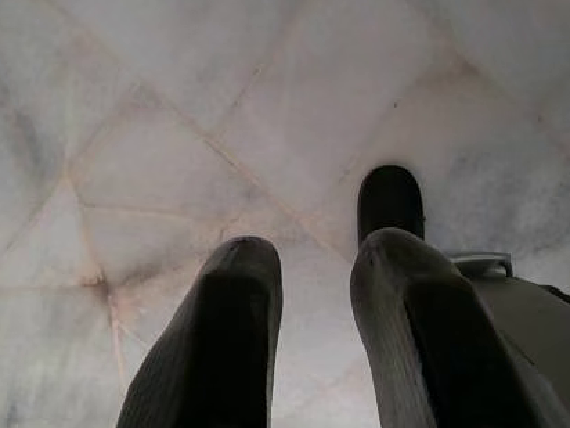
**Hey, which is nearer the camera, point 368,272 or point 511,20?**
Point 368,272

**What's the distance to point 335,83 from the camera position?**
664 mm

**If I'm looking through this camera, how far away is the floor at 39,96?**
707 mm

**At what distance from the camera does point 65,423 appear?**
732 mm

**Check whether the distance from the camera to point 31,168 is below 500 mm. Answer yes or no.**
No

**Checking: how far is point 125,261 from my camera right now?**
703 mm

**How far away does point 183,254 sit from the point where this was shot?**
693 mm

